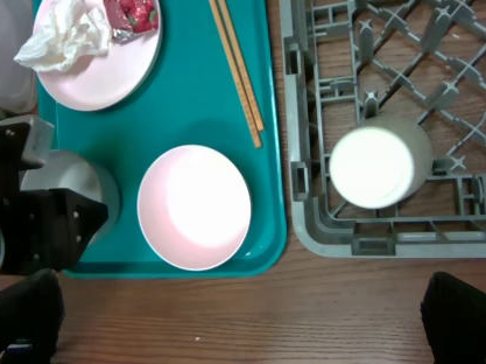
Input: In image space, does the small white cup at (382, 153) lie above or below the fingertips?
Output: Above.
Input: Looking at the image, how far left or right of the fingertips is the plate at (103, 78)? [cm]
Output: Left: 17 centimeters.
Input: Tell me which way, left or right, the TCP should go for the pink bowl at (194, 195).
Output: Left.
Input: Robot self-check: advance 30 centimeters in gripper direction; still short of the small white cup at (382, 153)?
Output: No.
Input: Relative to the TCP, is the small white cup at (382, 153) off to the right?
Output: Yes.
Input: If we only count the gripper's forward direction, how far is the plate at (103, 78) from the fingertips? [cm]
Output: Roughly 38 centimeters.
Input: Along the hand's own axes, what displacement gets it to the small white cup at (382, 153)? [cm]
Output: Right: 9 centimeters; down: 3 centimeters; forward: 15 centimeters.
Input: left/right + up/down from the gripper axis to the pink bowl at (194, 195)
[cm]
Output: Left: 5 centimeters; down: 14 centimeters.
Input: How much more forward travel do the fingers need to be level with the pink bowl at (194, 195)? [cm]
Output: Roughly 27 centimeters.
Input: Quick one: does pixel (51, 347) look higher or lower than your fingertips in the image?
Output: Lower.
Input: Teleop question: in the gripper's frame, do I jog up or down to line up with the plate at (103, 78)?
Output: Down.
